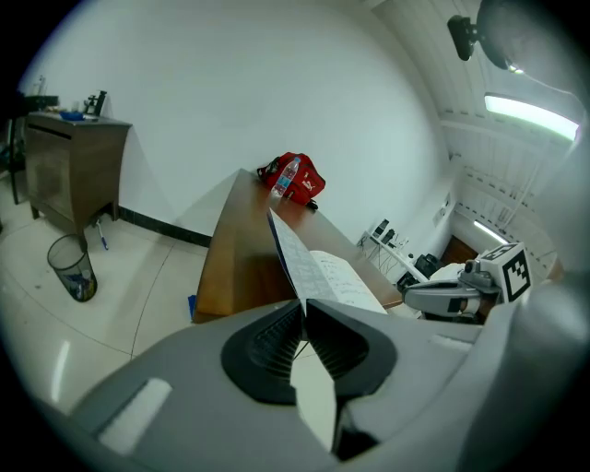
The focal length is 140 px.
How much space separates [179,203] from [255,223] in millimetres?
942

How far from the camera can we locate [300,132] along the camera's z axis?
0.83m

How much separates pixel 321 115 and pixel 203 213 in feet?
3.65

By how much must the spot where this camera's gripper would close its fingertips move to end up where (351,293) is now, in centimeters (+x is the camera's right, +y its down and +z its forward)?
(9.9, 6.3, 14.6)

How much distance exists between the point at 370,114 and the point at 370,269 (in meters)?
1.23

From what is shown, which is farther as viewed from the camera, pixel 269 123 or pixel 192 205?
pixel 192 205

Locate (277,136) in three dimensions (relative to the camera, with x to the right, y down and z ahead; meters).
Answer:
(-0.133, -0.655, 0.809)

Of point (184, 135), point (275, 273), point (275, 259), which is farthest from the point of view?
point (184, 135)

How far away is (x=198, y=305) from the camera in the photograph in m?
0.11

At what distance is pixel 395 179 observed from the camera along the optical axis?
1.30 metres

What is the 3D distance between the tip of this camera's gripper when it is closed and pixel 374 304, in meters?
0.24

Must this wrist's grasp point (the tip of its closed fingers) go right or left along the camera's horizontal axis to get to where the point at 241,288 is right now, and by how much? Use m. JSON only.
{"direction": "left", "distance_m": 0.074}

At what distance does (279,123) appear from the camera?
76.1 cm

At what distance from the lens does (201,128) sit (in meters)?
0.63

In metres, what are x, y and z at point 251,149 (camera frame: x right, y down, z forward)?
(-0.307, -0.562, 0.806)

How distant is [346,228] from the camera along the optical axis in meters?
1.44

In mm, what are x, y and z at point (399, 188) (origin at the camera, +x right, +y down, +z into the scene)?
(1199, -553, 1388)

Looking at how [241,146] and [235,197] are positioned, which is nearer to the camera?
[235,197]

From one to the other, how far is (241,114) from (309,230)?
0.84 m

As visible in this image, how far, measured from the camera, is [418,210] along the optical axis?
5.761ft

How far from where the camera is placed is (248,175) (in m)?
0.77

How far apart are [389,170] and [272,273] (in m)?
1.59

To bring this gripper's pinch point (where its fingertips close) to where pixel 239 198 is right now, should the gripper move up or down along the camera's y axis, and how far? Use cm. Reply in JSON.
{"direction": "up", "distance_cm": 15.9}

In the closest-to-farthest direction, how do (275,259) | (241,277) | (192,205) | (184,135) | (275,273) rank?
1. (241,277)
2. (275,273)
3. (275,259)
4. (184,135)
5. (192,205)

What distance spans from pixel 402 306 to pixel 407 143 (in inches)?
108.95

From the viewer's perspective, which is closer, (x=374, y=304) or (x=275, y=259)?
(x=275, y=259)

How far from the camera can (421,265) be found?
96.43 inches
